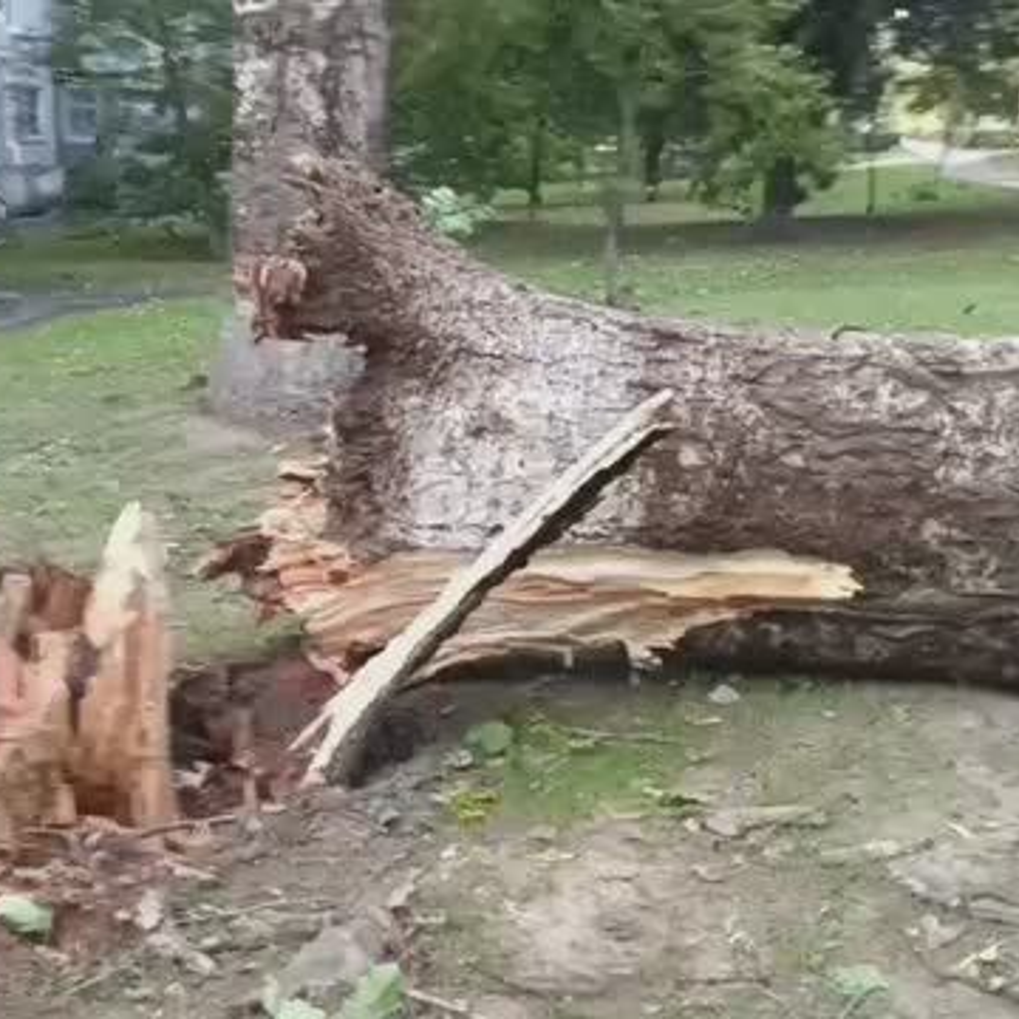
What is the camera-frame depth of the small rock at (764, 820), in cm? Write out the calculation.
Edges: (701, 825), (823, 812)
Physical span parallel to the image plane ~ 24.3 cm
Span in pixels = sqrt((823 - 701)**2 + (825 - 812)**2) = 123 px
Focal length ~ 2100 px
Distance from the camera = focal length * physical span / span in pixels = 2100 * 24.3 / 123 = 414.9 cm
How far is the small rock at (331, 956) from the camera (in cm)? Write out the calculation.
Edges: (287, 994), (382, 923)
Physical span parallel to the image plane ~ 20.3 cm
Span in pixels = sqrt((382 - 287)**2 + (994 - 923)**2) = 119 px
Distance from the camera = focal length * physical span / span in pixels = 2100 * 20.3 / 119 = 358.2 cm
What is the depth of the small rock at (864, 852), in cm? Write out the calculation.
Edges: (819, 856), (919, 846)
Physical span parallel to the image plane ~ 19.1 cm
Span in pixels = sqrt((919 - 819)**2 + (856 - 846)**2) = 100 px
Distance from the camera = focal length * physical span / span in pixels = 2100 * 19.1 / 100 = 401.1 cm
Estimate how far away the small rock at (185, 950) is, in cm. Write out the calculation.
Edges: (148, 934), (216, 969)
Physical span parallel to the image plane ~ 13.7 cm
Span in pixels = sqrt((216 - 148)**2 + (969 - 934)**2) = 76 px
Distance from the camera = focal length * physical span / span in pixels = 2100 * 13.7 / 76 = 378.6 cm
